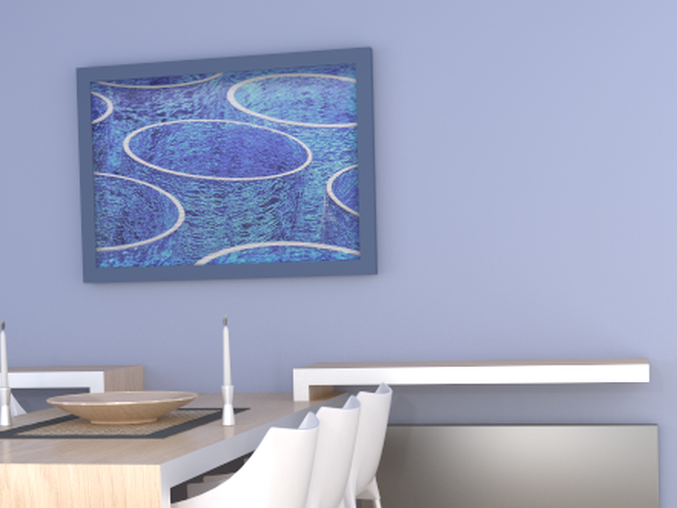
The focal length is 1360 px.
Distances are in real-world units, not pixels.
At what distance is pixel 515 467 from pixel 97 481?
2.42 meters

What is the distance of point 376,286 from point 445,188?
0.48m

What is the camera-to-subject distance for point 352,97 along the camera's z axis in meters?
5.50

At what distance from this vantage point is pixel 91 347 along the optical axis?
5.78 m

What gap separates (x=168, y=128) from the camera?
18.6ft

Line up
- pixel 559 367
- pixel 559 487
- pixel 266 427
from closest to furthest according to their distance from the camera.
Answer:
pixel 266 427 < pixel 559 367 < pixel 559 487

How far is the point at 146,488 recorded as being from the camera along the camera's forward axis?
10.7 feet

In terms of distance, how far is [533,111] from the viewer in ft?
17.8

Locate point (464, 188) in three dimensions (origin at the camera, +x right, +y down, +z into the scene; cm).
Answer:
(50, -26, 547)

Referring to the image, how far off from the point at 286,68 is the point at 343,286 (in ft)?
2.98

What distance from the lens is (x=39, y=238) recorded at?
5.84 metres

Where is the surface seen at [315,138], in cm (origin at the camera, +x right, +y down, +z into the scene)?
(-9, -46, 553)

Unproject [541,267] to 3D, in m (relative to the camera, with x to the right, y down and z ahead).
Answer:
(0.79, 0.06, 5.40)

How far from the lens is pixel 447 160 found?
5.49 meters

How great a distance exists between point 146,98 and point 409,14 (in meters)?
1.13

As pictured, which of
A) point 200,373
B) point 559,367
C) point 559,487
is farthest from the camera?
point 200,373

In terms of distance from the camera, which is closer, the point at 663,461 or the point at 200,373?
the point at 663,461

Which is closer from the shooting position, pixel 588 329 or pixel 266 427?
pixel 266 427

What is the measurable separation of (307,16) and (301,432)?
2575 mm

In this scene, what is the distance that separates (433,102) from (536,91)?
403mm

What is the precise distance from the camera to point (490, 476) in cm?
534

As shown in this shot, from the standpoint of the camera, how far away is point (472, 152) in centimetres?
547

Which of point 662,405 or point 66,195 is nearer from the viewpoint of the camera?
point 662,405
